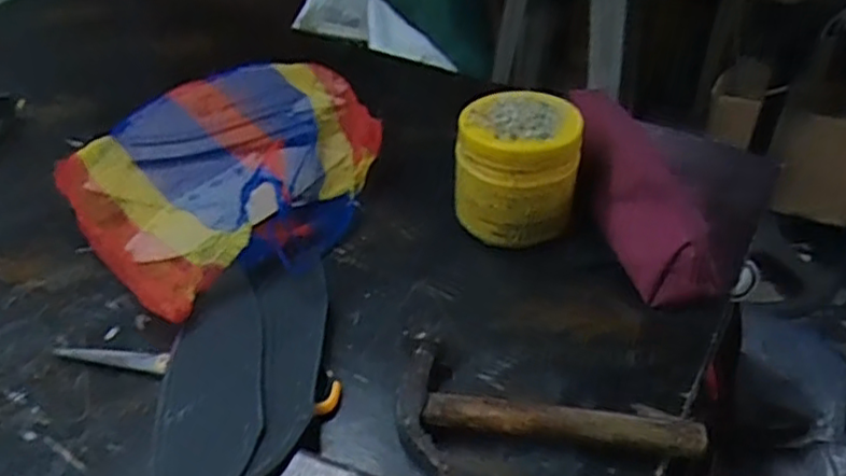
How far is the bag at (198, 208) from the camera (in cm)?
65.1
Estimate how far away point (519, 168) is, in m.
0.537
